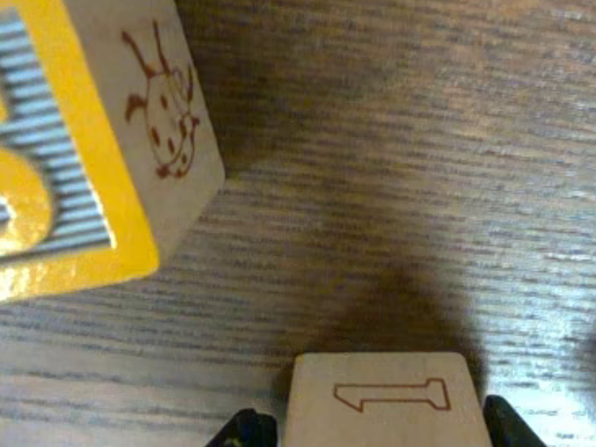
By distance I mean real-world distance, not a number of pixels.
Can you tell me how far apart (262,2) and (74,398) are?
0.258 feet

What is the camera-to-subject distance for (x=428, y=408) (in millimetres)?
78

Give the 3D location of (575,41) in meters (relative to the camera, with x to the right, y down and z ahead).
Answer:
(0.038, -0.025, 0.070)

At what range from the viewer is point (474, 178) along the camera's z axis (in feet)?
0.258

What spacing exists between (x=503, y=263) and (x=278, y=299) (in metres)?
0.038

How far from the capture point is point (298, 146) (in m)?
0.080

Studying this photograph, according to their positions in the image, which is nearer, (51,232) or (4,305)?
(51,232)

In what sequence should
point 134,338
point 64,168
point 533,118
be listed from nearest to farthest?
1. point 64,168
2. point 533,118
3. point 134,338

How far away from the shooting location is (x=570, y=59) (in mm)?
71

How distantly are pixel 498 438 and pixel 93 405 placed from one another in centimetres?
7.4

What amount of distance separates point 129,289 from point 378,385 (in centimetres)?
4.5

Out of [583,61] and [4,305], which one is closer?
[583,61]

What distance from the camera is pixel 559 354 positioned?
0.089 m

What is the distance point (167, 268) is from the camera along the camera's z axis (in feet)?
0.296

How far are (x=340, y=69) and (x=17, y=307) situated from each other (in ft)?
0.225

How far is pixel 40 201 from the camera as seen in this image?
0.054m

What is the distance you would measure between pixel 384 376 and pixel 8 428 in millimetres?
75

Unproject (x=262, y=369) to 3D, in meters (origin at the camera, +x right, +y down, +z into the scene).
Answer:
(-0.006, 0.027, 0.096)

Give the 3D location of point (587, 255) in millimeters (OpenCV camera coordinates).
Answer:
(47, 5, 81)

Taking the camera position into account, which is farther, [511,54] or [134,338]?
[134,338]

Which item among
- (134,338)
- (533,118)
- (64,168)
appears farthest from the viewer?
(134,338)

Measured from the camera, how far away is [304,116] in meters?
0.078

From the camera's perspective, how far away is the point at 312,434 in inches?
2.98
